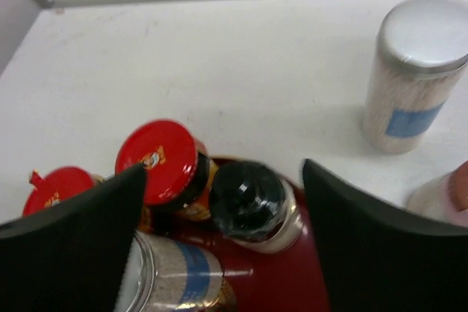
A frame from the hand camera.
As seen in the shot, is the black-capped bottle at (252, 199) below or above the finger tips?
below
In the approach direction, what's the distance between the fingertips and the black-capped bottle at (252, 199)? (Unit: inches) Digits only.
0.4
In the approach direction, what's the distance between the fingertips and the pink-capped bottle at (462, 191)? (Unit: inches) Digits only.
0.3
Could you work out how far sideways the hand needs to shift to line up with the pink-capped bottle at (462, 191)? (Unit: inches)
right by 5.8
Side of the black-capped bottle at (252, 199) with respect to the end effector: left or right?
right
